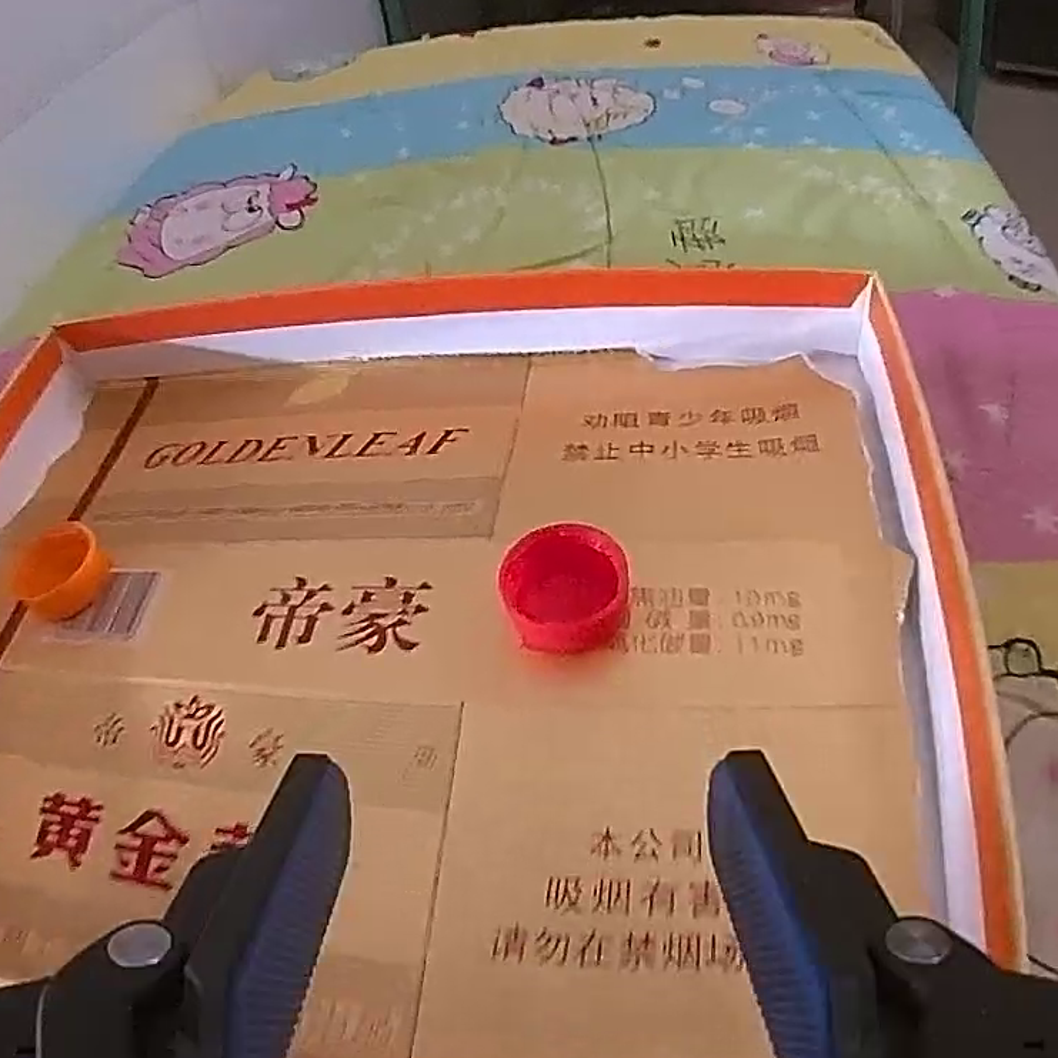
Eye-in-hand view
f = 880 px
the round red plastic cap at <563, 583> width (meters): 0.03
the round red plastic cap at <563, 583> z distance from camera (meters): 0.22
